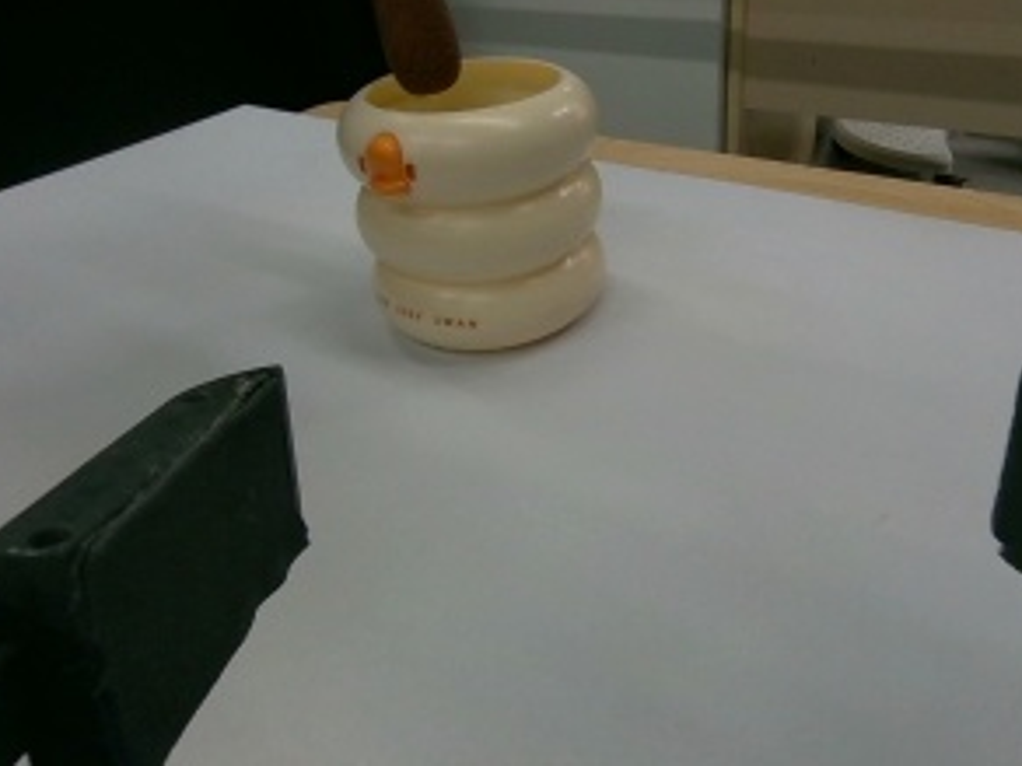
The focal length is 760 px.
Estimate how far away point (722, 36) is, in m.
1.440
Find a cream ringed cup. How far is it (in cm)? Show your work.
Position in the image: (477, 211)
Edge pixels: (452, 61), (515, 344)
Apparent size = √((515 - 452)² + (344 - 61)²) = 290 px
Actual size ≈ 11.4 cm
Distance from the camera = focal length × actual size / apparent size = 760 × 11.4 / 290 = 29.9 cm
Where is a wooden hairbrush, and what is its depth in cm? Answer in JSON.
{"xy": [407, 5], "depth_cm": 27.9}
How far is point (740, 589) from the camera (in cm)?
21.3
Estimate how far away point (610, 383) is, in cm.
29.7
